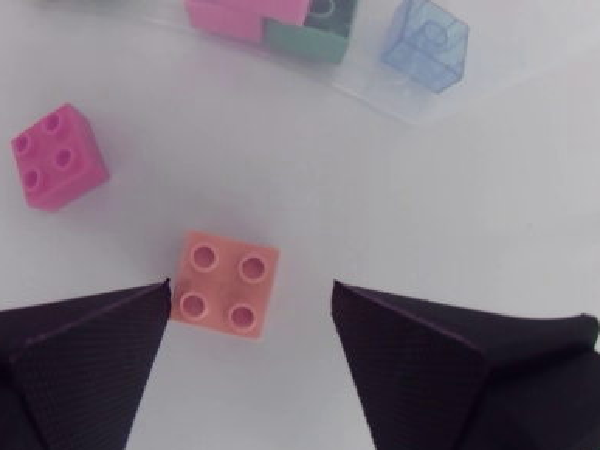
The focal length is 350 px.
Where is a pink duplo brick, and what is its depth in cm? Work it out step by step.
Pixel: (227, 272)
Edge pixels: (178, 274), (269, 295)
Apparent size = √((269 − 178)² + (295 − 274)²) = 93 px
Actual size ≈ 3.0 cm
Distance from the camera = focal length × actual size / apparent size = 350 × 3.0 / 93 = 11.3 cm
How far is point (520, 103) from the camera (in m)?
0.144
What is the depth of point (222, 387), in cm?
12.4
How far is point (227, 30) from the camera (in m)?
0.133
